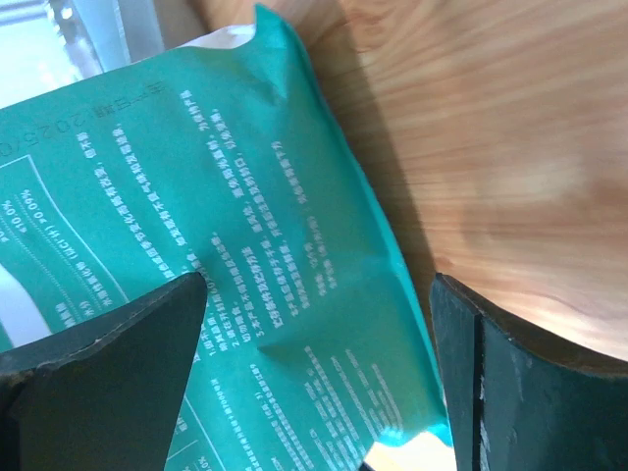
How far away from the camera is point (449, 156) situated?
14.8 centimetres

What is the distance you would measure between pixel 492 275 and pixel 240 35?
13.0cm

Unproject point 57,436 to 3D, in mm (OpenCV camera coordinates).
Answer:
(-44, 34, 73)

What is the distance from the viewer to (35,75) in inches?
29.40

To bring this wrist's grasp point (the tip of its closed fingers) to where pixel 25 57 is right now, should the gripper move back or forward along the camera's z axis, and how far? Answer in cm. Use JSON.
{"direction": "forward", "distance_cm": 58.8}

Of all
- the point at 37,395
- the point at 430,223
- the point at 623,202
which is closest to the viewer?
the point at 37,395

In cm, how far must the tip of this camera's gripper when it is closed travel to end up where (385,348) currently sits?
4.3

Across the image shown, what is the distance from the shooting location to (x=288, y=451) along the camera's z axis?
0.156 metres

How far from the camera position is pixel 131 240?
137 millimetres

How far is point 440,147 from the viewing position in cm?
15.0

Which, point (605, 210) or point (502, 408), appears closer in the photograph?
point (502, 408)

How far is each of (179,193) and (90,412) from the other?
0.074 metres

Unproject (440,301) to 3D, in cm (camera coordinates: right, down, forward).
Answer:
(3.9, 2.1, 12.9)

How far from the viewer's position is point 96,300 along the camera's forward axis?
0.448ft

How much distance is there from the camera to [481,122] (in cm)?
13.1

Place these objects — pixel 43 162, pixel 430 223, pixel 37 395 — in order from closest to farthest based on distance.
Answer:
1. pixel 37 395
2. pixel 43 162
3. pixel 430 223

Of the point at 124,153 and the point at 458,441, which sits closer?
the point at 458,441

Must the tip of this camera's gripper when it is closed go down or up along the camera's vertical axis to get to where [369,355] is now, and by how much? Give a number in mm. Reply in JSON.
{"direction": "down", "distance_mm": 30}

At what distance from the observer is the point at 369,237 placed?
0.162 metres

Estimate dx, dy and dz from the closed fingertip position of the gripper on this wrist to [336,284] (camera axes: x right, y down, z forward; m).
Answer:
(0.009, 0.001, 0.008)

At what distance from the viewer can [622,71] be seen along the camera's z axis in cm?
9.3

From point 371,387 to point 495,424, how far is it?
0.085 metres

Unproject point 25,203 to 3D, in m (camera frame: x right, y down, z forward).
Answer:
(-0.087, -0.010, 0.129)

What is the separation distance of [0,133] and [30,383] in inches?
3.81

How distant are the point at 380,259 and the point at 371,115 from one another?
2.35 inches

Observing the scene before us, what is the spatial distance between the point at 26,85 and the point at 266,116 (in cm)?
79.8

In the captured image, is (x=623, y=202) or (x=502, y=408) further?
(x=623, y=202)
